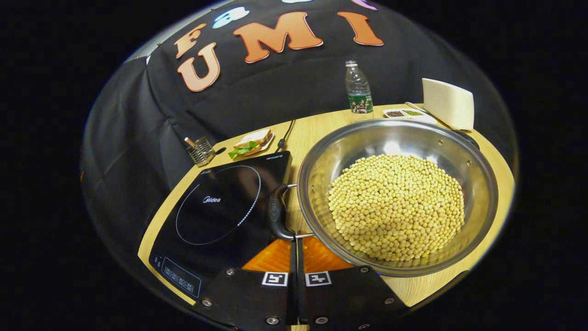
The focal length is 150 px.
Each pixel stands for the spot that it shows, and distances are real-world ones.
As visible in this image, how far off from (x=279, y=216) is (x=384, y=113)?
45.8cm

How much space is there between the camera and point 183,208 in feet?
0.709

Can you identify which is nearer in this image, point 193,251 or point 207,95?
point 193,251

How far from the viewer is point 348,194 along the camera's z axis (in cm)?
19.1

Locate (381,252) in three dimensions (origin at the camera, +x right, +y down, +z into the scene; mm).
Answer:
(91, 99, 111)

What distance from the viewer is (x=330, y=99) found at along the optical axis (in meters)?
0.573

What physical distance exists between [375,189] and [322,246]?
12.6 cm

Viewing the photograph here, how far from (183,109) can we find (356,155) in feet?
3.143

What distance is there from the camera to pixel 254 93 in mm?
576

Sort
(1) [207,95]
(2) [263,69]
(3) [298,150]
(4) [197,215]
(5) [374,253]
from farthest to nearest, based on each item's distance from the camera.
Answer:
(1) [207,95], (2) [263,69], (3) [298,150], (4) [197,215], (5) [374,253]

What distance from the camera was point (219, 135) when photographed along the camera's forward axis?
0.758m

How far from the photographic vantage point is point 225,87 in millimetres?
555

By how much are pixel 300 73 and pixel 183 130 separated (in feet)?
2.638

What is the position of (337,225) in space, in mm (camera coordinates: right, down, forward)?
(51, 76, 159)

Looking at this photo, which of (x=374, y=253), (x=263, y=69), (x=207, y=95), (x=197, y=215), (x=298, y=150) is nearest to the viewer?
(x=374, y=253)

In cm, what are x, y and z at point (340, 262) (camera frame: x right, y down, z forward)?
(3.2, 7.4, 8.1)

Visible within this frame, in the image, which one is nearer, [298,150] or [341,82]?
[298,150]

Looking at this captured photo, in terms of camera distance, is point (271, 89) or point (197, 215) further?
point (271, 89)

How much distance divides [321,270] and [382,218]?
11.0cm

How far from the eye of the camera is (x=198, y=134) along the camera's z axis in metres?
0.762

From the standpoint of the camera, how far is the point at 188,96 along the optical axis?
581mm

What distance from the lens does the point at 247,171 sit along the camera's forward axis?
0.253 metres

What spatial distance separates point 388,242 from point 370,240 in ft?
0.072
